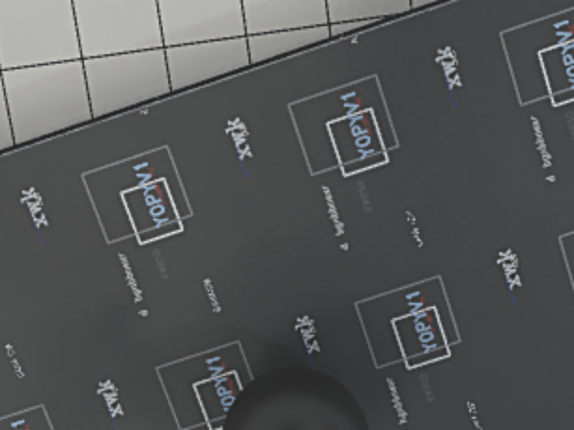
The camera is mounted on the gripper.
Check whether the distance from the camera to point (161, 283) exceeds 300 mm.
A) No
B) Yes

A)

Please verify whether the lens is less than 100 mm from the book at (324, 242).
A) No
B) Yes

A)

Depth to point (114, 38), please.
A) 219 mm
B) 466 mm
C) 992 mm

A)

What's the distance from my viewpoint to point (515, 34)?
A) 90 mm
B) 197 mm
C) 41 mm
D) 431 mm

B)

